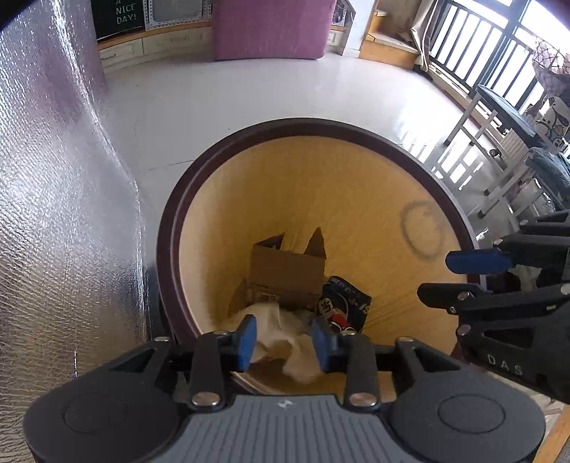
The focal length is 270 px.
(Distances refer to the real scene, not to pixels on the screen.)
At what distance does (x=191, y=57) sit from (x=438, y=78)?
1.991 meters

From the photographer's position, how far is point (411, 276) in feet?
0.853

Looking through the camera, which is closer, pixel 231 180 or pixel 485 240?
pixel 231 180

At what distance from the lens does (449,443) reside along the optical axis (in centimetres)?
4.2

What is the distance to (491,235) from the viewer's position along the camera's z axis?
0.930 meters

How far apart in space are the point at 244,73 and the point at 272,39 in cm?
32.5

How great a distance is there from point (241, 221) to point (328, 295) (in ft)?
0.472

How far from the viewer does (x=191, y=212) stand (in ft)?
0.599

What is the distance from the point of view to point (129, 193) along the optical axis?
0.302m

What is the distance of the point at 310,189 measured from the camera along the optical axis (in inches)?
10.82

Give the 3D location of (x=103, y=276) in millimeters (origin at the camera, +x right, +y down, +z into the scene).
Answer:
(-166, 16, 203)

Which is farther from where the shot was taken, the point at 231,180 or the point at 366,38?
the point at 366,38

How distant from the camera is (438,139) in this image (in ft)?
3.920

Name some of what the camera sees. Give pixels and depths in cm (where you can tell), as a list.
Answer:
- crushed blue can [343, 303]: 32.8 cm
- round bin [356, 185]: 26.4 cm
- white tiled floor [249, 95]: 108.0 cm
- purple cushion block [270, 28]
- cardboard box [285, 274]: 30.9 cm
- white tissue wad [281, 327]

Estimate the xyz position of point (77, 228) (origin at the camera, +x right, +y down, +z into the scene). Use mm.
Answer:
(-170, -26, 169)

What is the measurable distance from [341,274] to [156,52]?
181.6 centimetres

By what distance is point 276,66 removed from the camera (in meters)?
1.275

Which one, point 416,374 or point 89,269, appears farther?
point 89,269
